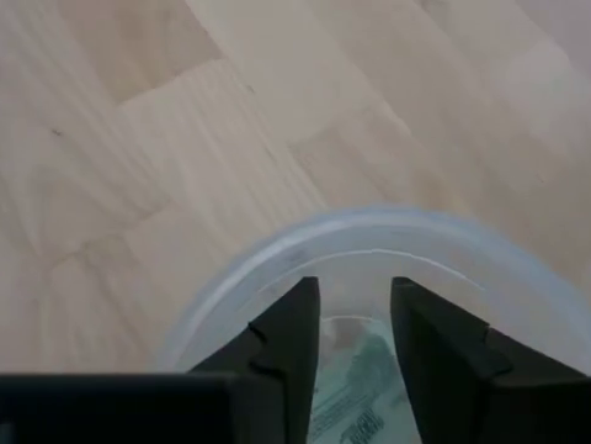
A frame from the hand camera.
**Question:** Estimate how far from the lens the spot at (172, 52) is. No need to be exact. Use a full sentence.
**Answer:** The spot at (172, 52) has a depth from the camera of 173 mm.

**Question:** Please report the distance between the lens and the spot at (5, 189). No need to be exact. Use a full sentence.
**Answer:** Measured from the camera, the spot at (5, 189) is 149 mm away.

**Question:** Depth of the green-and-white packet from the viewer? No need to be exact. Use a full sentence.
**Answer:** Looking through the camera, the green-and-white packet is about 132 mm away.

